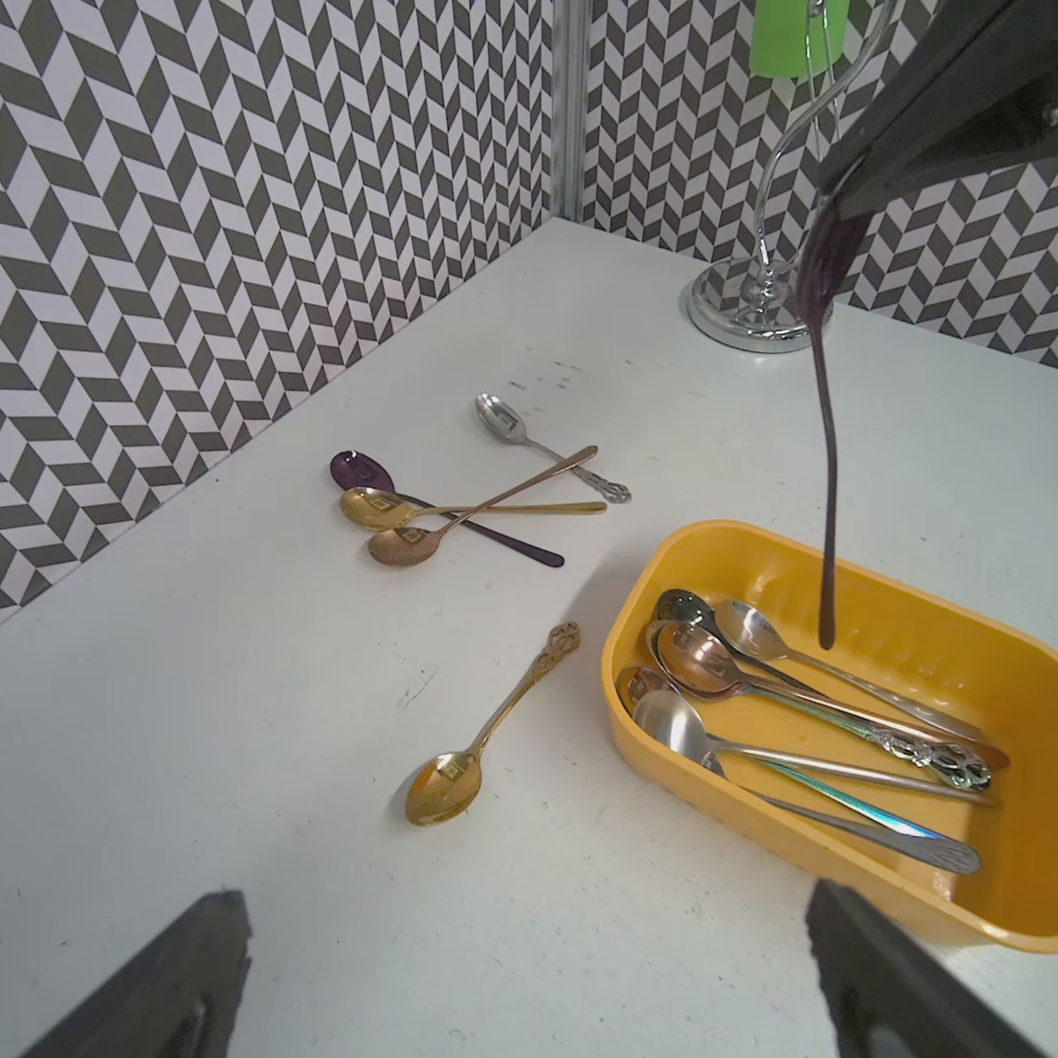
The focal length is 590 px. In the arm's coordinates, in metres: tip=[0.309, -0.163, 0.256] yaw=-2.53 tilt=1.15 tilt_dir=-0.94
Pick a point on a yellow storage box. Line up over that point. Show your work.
Yellow storage box: pixel (1029, 879)
Spot straight below the gripper: (515, 1016)
Offset right in the picture ~ 0.254 m
Offset up in the picture ~ 0.047 m
Picture right, in the arm's axes = (cos(yaw), sin(yaw)) = (cos(-2.53), sin(-2.53)) = (-0.819, -0.574)
Picture up, in the arm's axes = (-sin(yaw), cos(yaw)) = (0.574, -0.819)
Move = offset right * picture right + offset up * picture up = 0.254 * (-0.819, -0.574) + 0.047 * (0.574, -0.819) = (-0.181, -0.184) m
Goal = tip + move = (0.309, -0.163) + (-0.181, -0.184) = (0.128, -0.347) m
Distance to move = sqrt((-0.181)**2 + (-0.184)**2) = 0.258 m
Lined up before moving (within 0.02 m)? 0.258 >= 0.02, so no
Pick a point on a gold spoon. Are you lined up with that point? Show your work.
Gold spoon: pixel (478, 742)
Spot straight below the gripper: (515, 1016)
Offset right in the picture ~ -0.017 m
Offset up in the picture ~ 0.128 m
Picture right, in the arm's axes = (cos(yaw), sin(yaw)) = (cos(-2.53), sin(-2.53)) = (-0.819, -0.574)
Picture up, in the arm's axes = (-sin(yaw), cos(yaw)) = (0.574, -0.819)
Move = offset right * picture right + offset up * picture up = -0.017 * (-0.819, -0.574) + 0.128 * (0.574, -0.819) = (0.087, -0.095) m
Goal = tip + move = (0.309, -0.163) + (0.087, -0.095) = (0.396, -0.258) m
Distance to move = sqrt(0.087**2 + (-0.095)**2) = 0.129 m
Lined up (within 0.02 m)? 0.129 >= 0.02, so no
